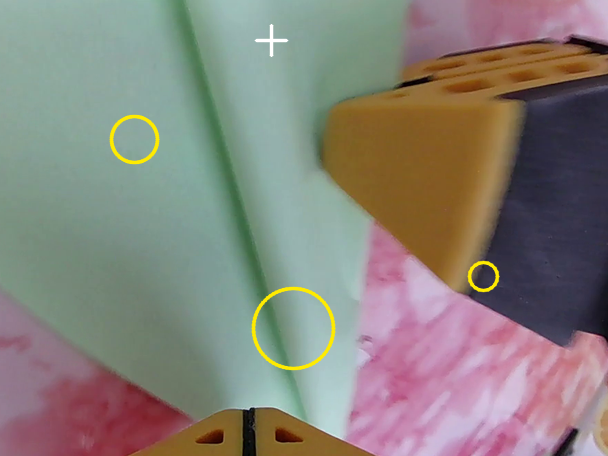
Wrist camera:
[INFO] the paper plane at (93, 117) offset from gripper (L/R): left by 2.0 cm
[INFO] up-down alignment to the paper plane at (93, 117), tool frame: up by 6.0 cm
